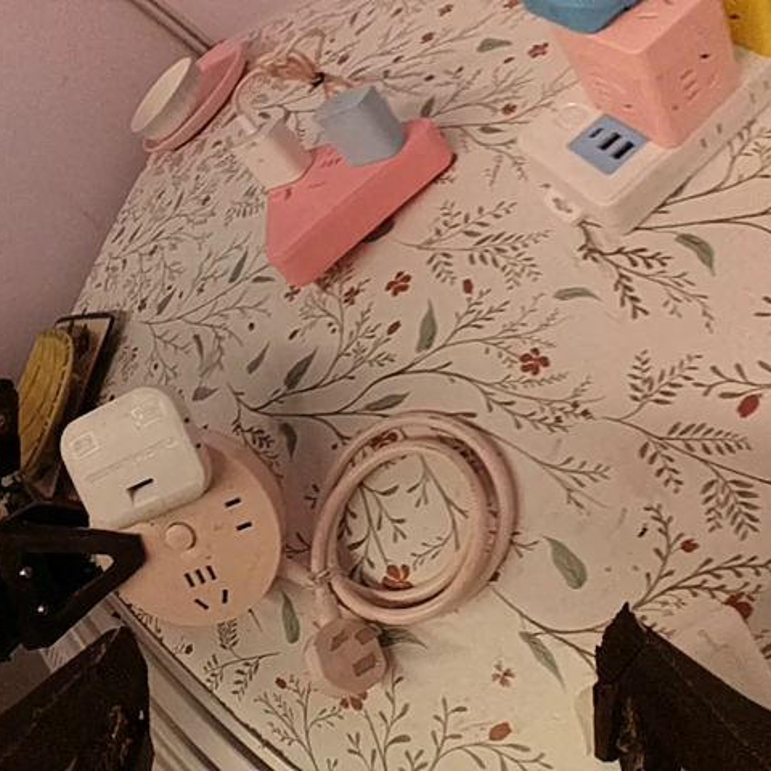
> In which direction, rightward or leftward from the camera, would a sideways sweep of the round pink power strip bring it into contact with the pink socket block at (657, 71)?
rightward
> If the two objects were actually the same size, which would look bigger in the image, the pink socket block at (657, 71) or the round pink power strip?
the pink socket block
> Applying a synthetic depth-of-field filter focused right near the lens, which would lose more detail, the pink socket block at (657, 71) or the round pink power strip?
the round pink power strip
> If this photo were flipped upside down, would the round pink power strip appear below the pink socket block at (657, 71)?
no
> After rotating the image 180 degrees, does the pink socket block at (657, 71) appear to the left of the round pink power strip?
yes
